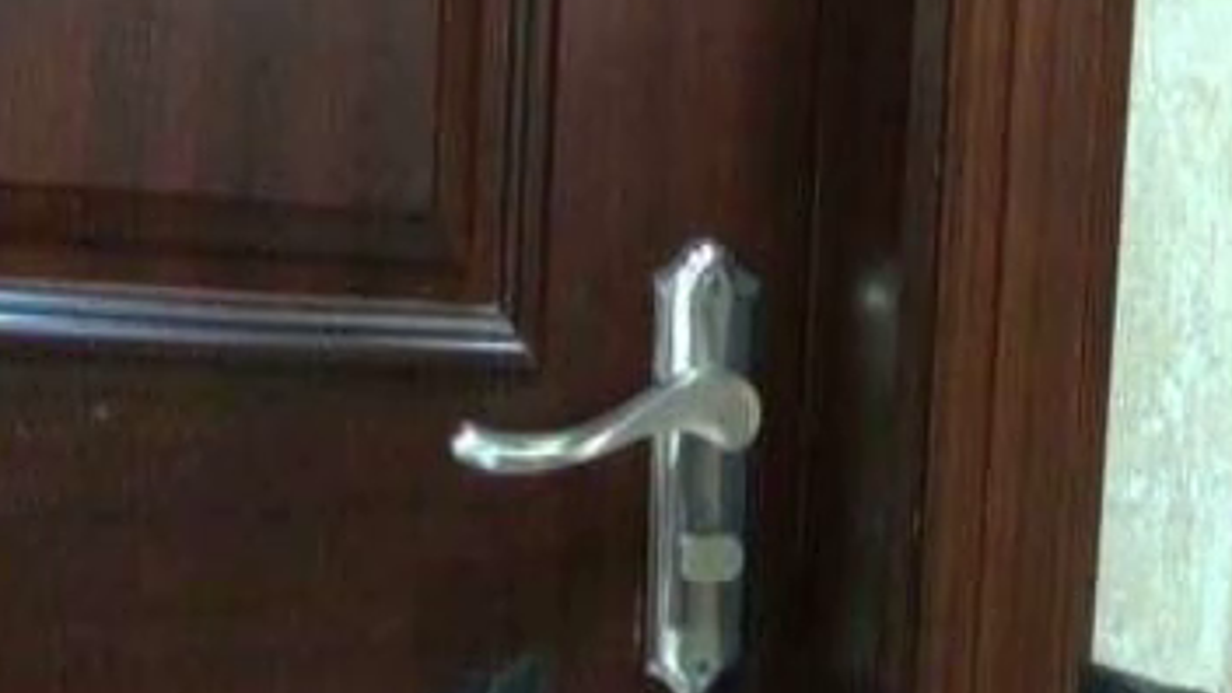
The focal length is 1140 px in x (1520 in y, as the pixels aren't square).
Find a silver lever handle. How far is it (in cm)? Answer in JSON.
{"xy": [705, 404], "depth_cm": 45.4}
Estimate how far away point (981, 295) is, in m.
0.412
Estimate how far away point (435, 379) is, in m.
0.472
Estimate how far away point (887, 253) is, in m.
0.437
